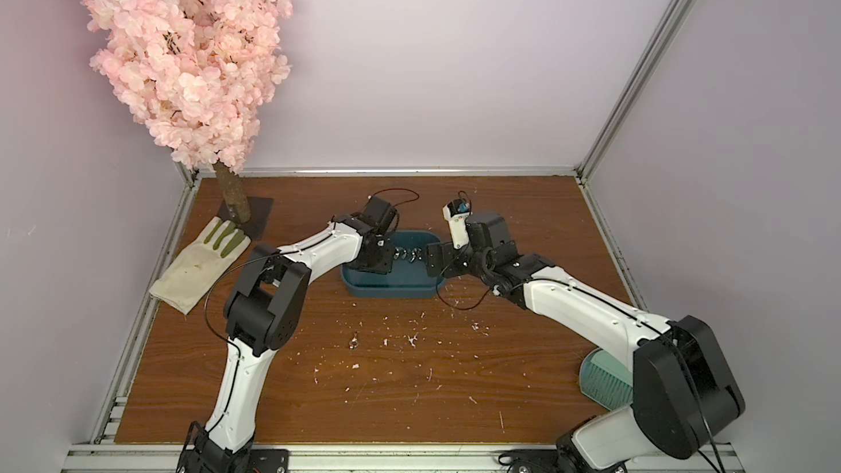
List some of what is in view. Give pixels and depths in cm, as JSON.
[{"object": "teal plastic storage box", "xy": [408, 247], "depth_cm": 104.5}, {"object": "white green work glove", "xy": [208, 258], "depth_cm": 104.7}, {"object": "pink artificial blossom tree", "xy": [189, 49], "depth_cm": 68.4}, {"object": "pile of silver wing nuts", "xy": [409, 254], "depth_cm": 104.3}]
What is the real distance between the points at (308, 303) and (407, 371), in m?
0.271
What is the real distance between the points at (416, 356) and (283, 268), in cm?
42.7
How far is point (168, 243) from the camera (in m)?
1.143
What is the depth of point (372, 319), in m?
0.944
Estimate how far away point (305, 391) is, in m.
0.850
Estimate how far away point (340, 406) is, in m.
0.826
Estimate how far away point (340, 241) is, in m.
0.695
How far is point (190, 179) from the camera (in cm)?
125.9
